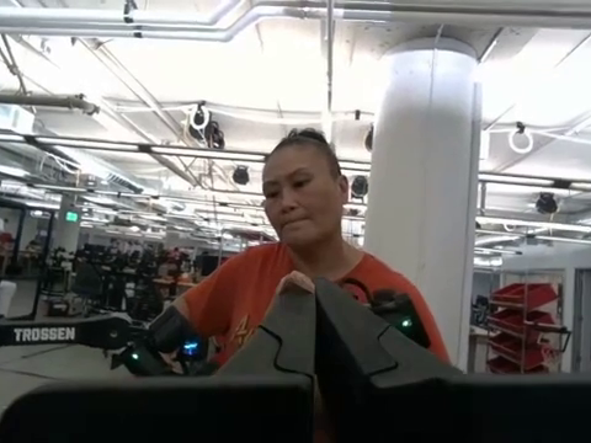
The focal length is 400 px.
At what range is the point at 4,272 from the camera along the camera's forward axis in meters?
4.633

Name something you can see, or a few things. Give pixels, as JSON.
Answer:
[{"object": "orange shirt", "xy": [239, 295]}]

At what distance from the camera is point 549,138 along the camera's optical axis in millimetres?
3544

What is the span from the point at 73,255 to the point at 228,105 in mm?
2832

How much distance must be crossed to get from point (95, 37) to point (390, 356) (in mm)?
3269

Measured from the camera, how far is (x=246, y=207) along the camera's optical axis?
5.169m

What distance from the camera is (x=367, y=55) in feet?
9.526

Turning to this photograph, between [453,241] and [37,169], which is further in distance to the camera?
[37,169]

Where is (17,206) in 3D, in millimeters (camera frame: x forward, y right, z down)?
(4837, -3499, -194)

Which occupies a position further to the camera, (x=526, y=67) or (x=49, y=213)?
(x=49, y=213)

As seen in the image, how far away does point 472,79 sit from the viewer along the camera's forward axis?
2503mm

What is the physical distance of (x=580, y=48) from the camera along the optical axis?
254.2 centimetres

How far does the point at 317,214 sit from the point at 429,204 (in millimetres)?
1808

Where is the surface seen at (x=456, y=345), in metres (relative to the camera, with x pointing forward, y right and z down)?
(2.315, 0.920, 0.711)

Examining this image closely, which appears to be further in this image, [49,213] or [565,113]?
[49,213]

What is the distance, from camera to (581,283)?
421.6 cm

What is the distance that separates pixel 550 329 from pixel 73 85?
4.993 m

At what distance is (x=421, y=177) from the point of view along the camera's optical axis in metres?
2.398
